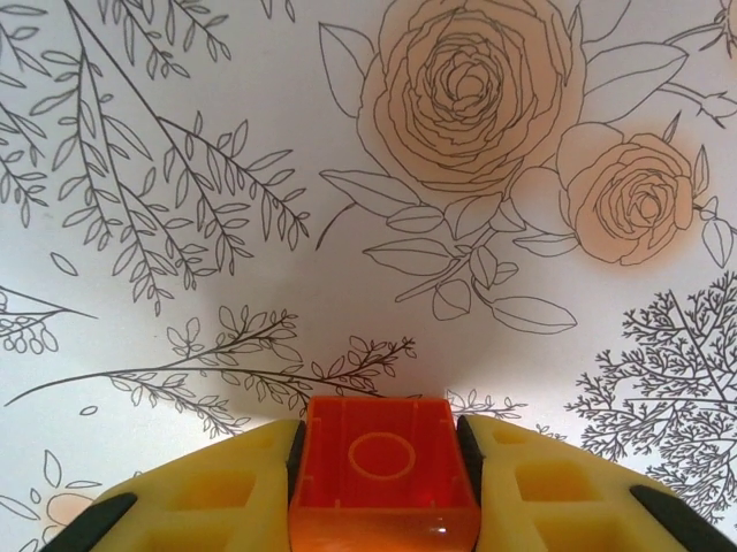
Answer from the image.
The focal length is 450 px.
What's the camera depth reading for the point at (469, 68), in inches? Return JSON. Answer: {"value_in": 3.1}
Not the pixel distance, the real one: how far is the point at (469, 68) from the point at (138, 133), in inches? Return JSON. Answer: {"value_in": 2.4}
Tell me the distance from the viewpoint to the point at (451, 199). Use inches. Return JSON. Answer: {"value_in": 3.5}
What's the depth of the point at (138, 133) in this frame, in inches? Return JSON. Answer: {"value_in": 3.1}
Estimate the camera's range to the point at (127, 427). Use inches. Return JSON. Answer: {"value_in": 3.9}
